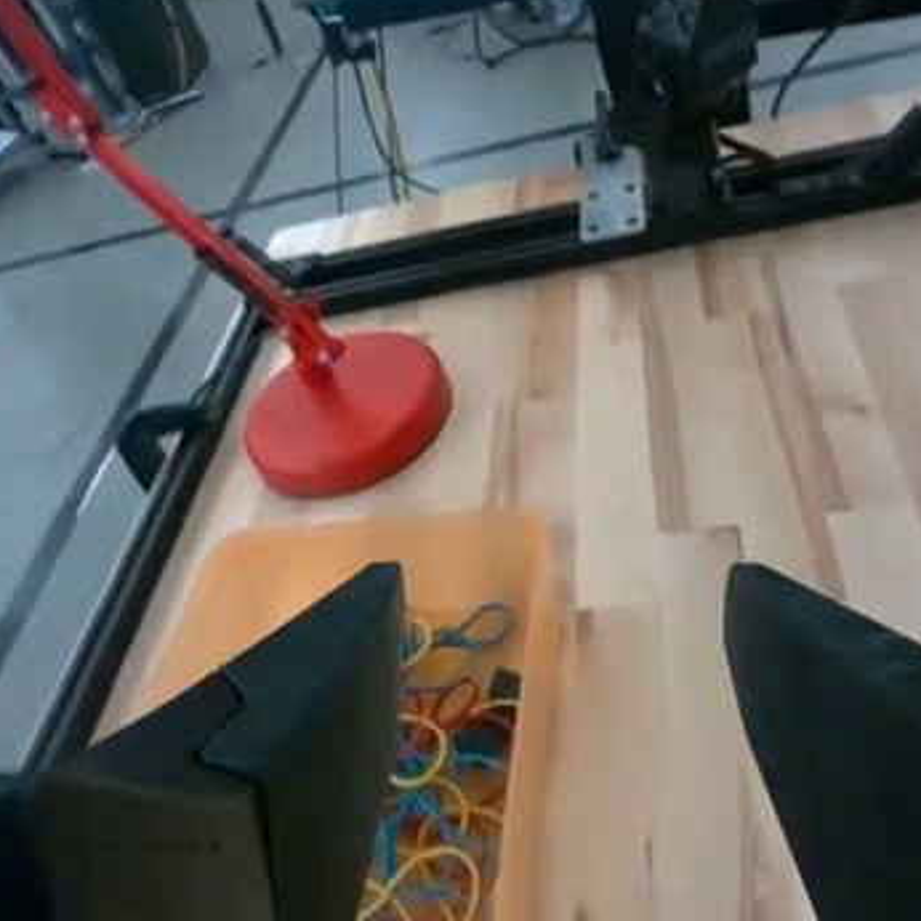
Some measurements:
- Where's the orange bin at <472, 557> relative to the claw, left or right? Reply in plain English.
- From the hand's current position, the orange bin at <472, 557> is to the left.
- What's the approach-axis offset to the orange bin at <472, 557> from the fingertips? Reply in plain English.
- Depth-wise, along the approach, the orange bin at <472, 557> lies in front of the fingers by 308 millimeters.
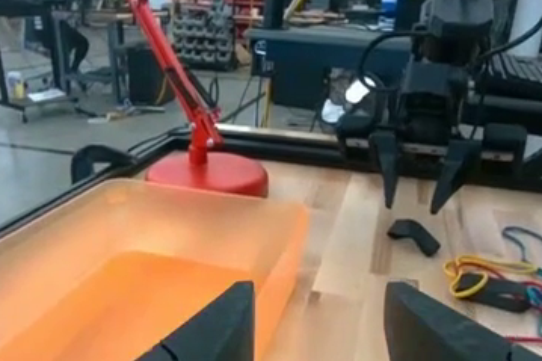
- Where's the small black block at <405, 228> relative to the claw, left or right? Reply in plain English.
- From the hand's current position, the small black block at <405, 228> is to the right.
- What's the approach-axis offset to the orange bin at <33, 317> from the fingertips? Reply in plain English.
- Depth-wise, along the approach, the orange bin at <33, 317> lies in front of the fingers by 209 millimeters.
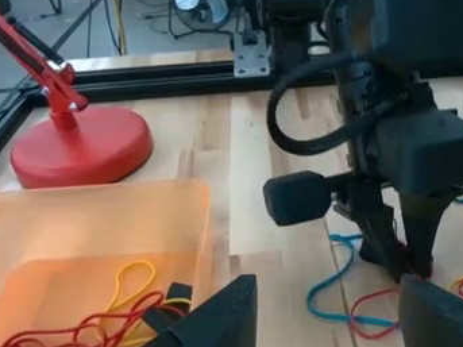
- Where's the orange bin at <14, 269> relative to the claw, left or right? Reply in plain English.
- From the hand's current position, the orange bin at <14, 269> is to the left.
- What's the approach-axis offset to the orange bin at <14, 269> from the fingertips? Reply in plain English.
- Depth-wise, along the approach, the orange bin at <14, 269> lies in front of the fingers by 224 millimeters.
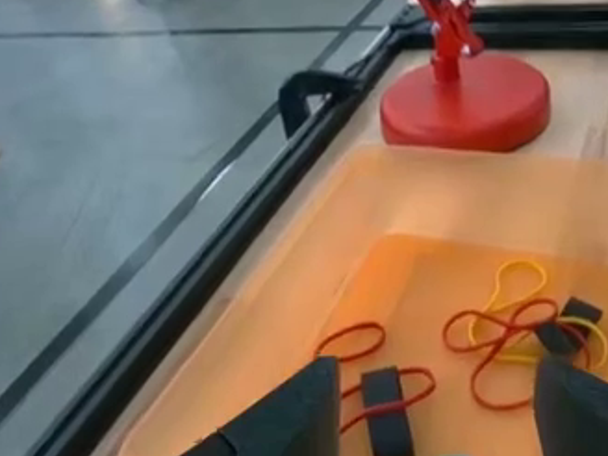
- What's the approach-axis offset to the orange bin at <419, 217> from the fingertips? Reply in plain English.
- Depth-wise, along the approach, the orange bin at <419, 217> lies in front of the fingers by 310 millimeters.
